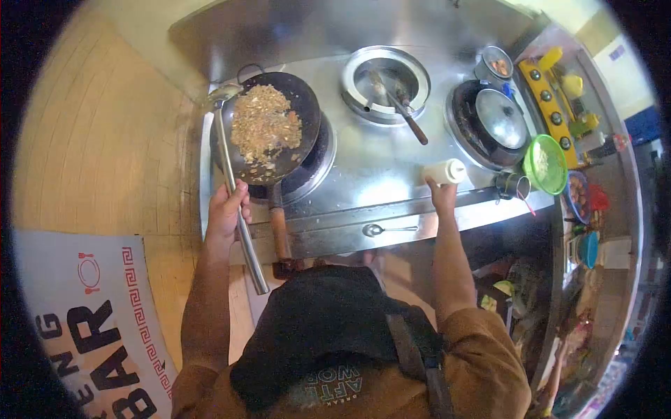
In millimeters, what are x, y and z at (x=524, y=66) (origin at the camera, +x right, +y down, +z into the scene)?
(805, -617, 521)

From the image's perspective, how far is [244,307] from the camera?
1115 millimetres

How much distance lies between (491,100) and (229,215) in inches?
31.77

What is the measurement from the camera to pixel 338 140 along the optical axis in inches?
26.54

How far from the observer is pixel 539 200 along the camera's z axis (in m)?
0.53

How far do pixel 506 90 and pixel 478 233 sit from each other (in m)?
0.78

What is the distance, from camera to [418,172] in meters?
0.66

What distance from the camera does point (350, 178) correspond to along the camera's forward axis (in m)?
0.65

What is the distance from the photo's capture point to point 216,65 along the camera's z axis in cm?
71.1

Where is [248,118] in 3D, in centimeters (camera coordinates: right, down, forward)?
(-29.0, -27.7, 59.1)

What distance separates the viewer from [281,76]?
566 mm

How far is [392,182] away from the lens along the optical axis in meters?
0.66

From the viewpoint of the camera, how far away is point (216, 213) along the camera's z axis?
1.126ft

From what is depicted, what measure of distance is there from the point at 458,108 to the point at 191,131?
115.8 centimetres

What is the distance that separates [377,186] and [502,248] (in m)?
0.86

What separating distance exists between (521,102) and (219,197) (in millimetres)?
1127

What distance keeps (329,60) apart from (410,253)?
3.712ft

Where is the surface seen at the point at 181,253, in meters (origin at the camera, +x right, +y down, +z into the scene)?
(-0.648, 0.189, 0.684)
